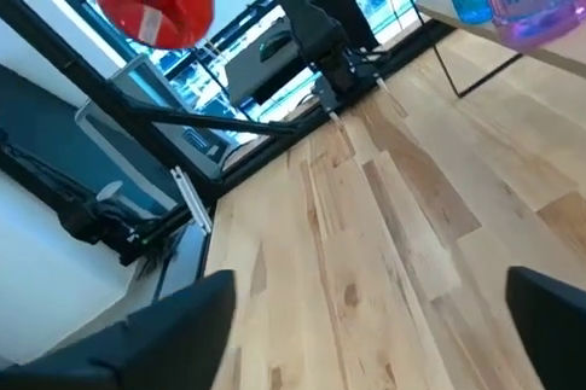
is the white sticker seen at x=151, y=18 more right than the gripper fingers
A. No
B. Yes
A
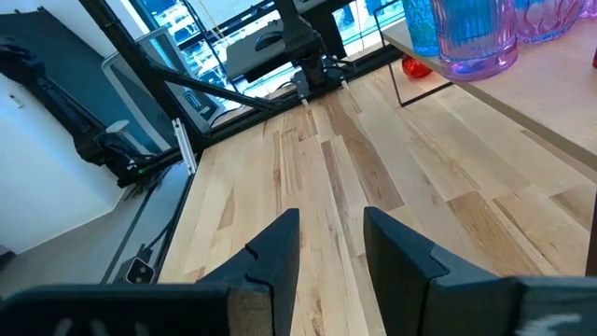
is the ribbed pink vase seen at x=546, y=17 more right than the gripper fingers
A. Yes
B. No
A
